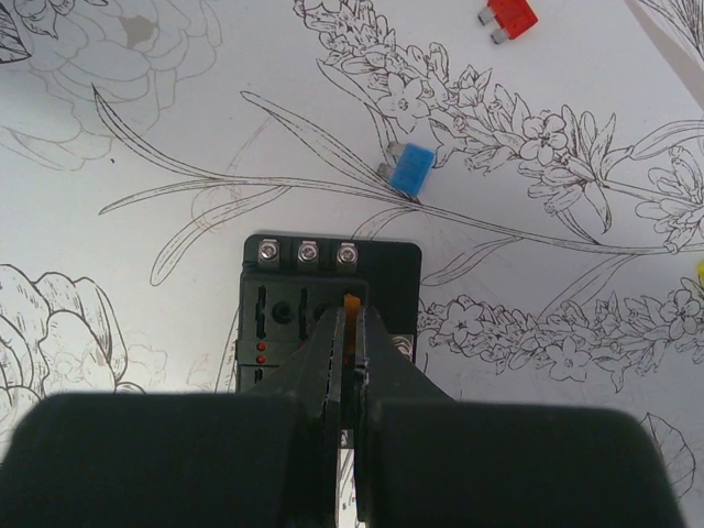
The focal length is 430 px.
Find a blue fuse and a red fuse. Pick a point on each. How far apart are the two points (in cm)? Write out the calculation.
Blue fuse: at (416, 160), depth ≈ 17.4 cm
Red fuse: at (512, 21), depth ≈ 17.5 cm
Gap in the image plane ≈ 7.0 cm
Depth gap = 17.5 − 17.4 = 0.1 cm
Distance = √(gap in the image plane² + depth gap²) = √(7.0² + 0.1²) = 7.0 cm
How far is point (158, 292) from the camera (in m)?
0.171
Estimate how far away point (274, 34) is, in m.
0.169
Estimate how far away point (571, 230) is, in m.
0.185
